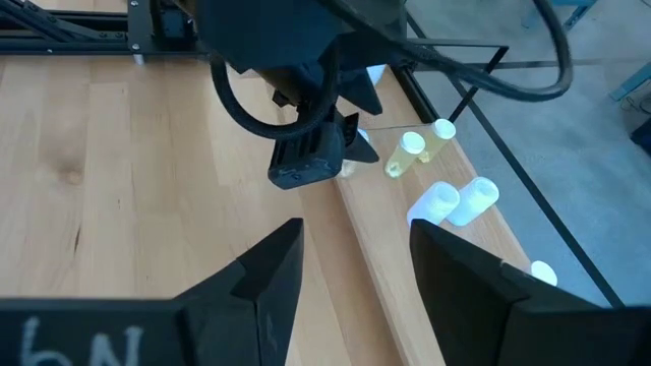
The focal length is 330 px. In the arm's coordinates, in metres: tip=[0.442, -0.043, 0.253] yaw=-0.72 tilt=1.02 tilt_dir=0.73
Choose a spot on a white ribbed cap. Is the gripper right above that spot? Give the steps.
White ribbed cap: pixel (412, 141)
Going straight down, the gripper lands at: (282, 361)
Error right in the image: about 0.117 m
Error up in the image: about 0.204 m
Image right, in the arm's axes = (cos(yaw), sin(yaw)) = (cos(-0.72), sin(-0.72)) = (0.752, -0.659)
Image up, in the arm's axes = (-sin(yaw), cos(yaw)) = (0.659, 0.752)
Move = error right * image right + error up * image up = 0.117 * (0.752, -0.659) + 0.204 * (0.659, 0.752) = (0.222, 0.076) m
New position = tip + move = (0.442, -0.043) + (0.222, 0.076) = (0.664, 0.033) m
Length of the move = sqrt(0.222^2 + 0.076^2) = 0.235 m
Lined up (within 0.02 m)? 0.235 >= 0.02, so no
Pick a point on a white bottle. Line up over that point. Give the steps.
White bottle: pixel (480, 193)
Going straight down, the gripper lands at: (282, 361)
Error right in the image: about 0.187 m
Error up in the image: about 0.148 m
Image right, in the arm's axes = (cos(yaw), sin(yaw)) = (cos(-0.72), sin(-0.72)) = (0.752, -0.659)
Image up, in the arm's axes = (-sin(yaw), cos(yaw)) = (0.659, 0.752)
Move = error right * image right + error up * image up = 0.187 * (0.752, -0.659) + 0.148 * (0.659, 0.752) = (0.238, -0.012) m
New position = tip + move = (0.442, -0.043) + (0.238, -0.012) = (0.680, -0.055) m
Length of the move = sqrt(0.238^2 + (-0.012)^2) = 0.238 m
Lined up to begin with (within 0.02 m)? 0.238 >= 0.02, so no
